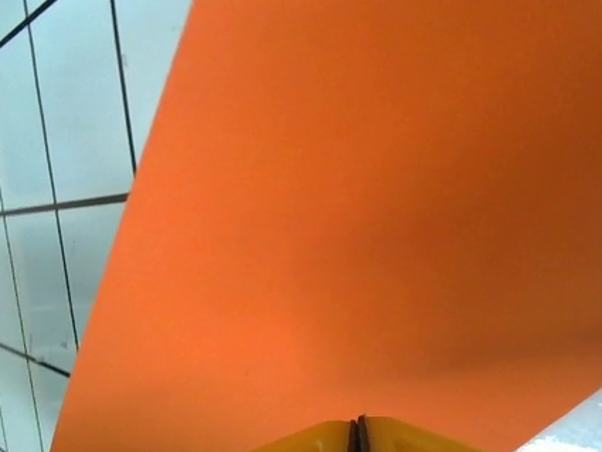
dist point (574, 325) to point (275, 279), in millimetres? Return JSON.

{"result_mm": 91}

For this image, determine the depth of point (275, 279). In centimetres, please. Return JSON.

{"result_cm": 17.4}

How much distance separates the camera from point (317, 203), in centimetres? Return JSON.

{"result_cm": 16.0}

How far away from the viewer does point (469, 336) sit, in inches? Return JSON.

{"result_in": 5.0}

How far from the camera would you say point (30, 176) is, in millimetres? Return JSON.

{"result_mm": 345}

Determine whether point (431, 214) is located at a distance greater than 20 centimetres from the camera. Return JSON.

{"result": false}

